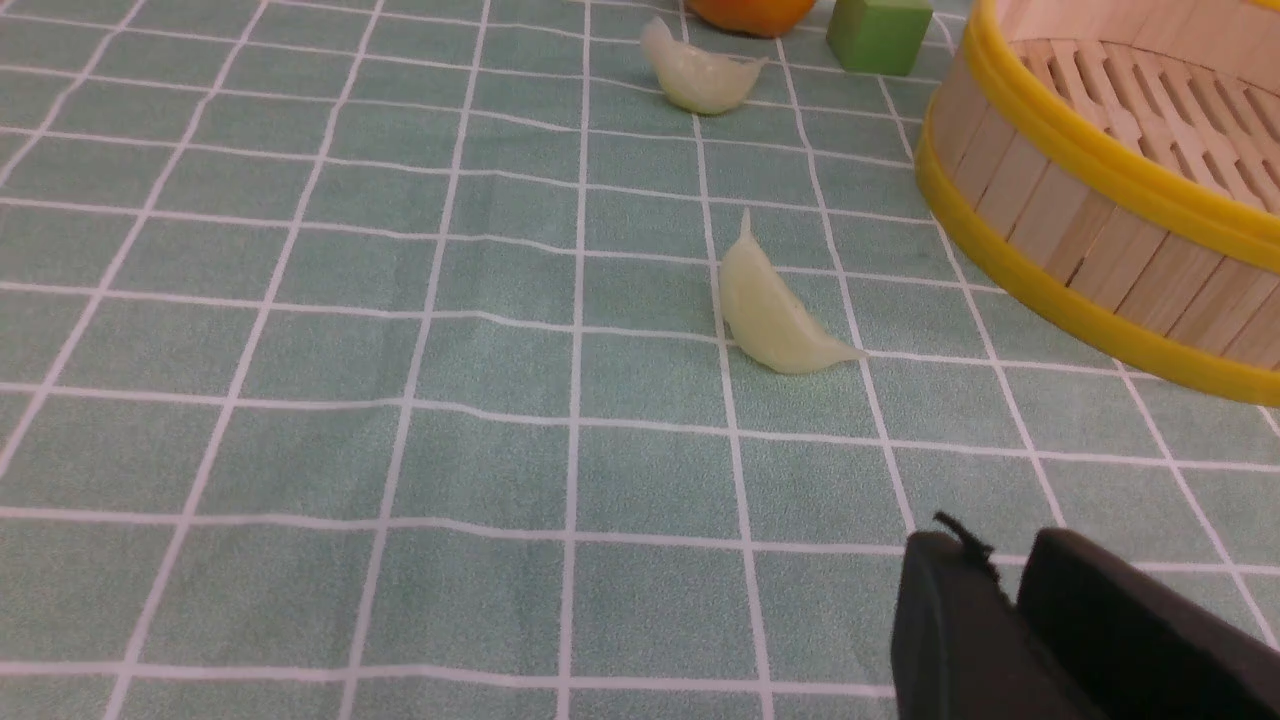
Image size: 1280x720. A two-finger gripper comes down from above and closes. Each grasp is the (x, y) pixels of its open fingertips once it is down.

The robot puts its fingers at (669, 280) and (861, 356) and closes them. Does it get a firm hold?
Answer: No

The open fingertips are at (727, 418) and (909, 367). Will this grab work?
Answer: No

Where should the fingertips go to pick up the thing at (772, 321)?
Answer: [[673, 341], [845, 295]]

